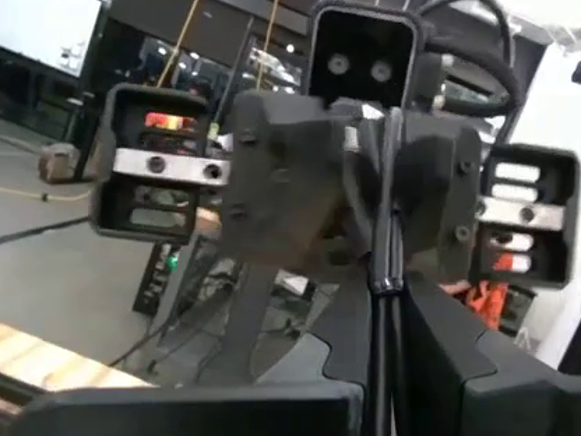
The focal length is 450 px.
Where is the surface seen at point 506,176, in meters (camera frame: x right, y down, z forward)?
(0.090, -0.017, 0.180)

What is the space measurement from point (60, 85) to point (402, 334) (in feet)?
17.70

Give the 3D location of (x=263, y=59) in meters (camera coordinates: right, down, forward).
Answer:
(-0.246, -1.500, 4.321)

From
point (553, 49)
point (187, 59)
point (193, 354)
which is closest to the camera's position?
point (193, 354)

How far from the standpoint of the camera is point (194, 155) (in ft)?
0.59

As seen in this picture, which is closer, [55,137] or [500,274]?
[500,274]

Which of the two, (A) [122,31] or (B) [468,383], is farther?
(A) [122,31]

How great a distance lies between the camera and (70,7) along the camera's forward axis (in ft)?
14.96

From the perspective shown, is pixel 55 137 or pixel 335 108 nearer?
pixel 335 108

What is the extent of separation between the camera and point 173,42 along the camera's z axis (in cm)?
436.8

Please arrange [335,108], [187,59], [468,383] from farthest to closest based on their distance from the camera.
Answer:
[187,59] > [335,108] > [468,383]

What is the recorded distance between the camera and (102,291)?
2657 millimetres

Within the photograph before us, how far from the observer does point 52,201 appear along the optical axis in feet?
12.24

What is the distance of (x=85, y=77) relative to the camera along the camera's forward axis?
4.44 metres

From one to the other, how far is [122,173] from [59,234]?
3.38 m

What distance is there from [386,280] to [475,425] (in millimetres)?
37

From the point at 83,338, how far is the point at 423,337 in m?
2.37

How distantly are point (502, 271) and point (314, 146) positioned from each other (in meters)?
0.10

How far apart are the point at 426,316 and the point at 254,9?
15.269 ft

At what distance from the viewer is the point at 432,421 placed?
7.4 centimetres

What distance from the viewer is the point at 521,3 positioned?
3.76 meters

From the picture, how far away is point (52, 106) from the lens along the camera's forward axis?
189.41 inches

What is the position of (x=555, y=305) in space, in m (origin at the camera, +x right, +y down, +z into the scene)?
(2.549, 0.843, 4.094)
